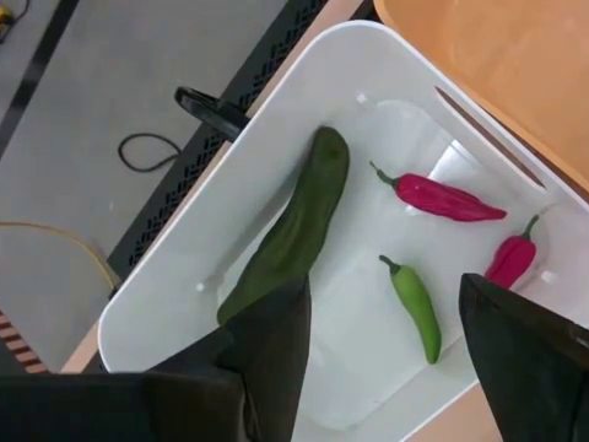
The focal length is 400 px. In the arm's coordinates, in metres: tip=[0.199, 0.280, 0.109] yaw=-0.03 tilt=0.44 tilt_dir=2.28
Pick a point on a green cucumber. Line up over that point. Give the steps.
Green cucumber: at (296, 227)
Spot straight below the gripper: (430, 255)
Gap right in the picture ≈ -0.064 m
Gap up in the picture ≈ 0.015 m
Picture right, in the arm's axes = (cos(yaw), sin(yaw)) = (cos(-0.03), sin(-0.03)) = (1.000, -0.030)
Picture up, in the arm's axes = (-sin(yaw), cos(yaw)) = (0.030, 1.000)
Move = gap right × picture right + gap up × picture up = -0.064 × (1.000, -0.030) + 0.015 × (0.030, 1.000) = (-0.064, 0.017) m
Target = tip + move = (0.199, 0.280) + (-0.064, 0.017) = (0.135, 0.297) m
Distance to move = √((-0.064)² + 0.017²) = 0.066 m
Lined up before moving (within 0.02 m)? 0.066 ≥ 0.02, so no
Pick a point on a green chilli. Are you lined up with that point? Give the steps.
Green chilli: at (417, 306)
Spot straight below the gripper: (430, 255)
Gap right in the picture ≈ -0.006 m
Gap up in the picture ≈ -0.026 m
Picture right, in the arm's axes = (cos(yaw), sin(yaw)) = (cos(-0.03), sin(-0.03)) = (1.000, -0.030)
Picture up, in the arm's axes = (-sin(yaw), cos(yaw)) = (0.030, 1.000)
Move = gap right × picture right + gap up × picture up = -0.006 × (1.000, -0.030) + (-0.026) × (0.030, 1.000) = (-0.007, -0.026) m
Target = tip + move = (0.199, 0.280) + (-0.007, -0.026) = (0.192, 0.254) m
Distance to move = √((-0.007)² + (-0.026)²) = 0.027 m
Lined up (within 0.02 m)? 0.027 ≥ 0.02, so no
